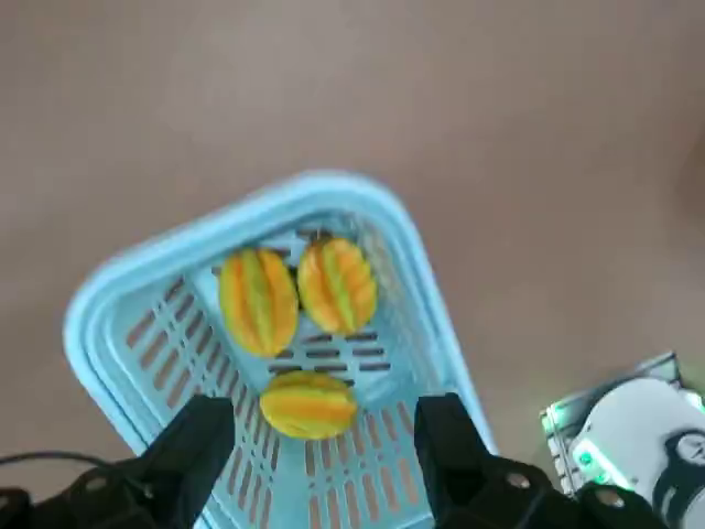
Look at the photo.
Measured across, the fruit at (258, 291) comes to 7.1 centimetres.
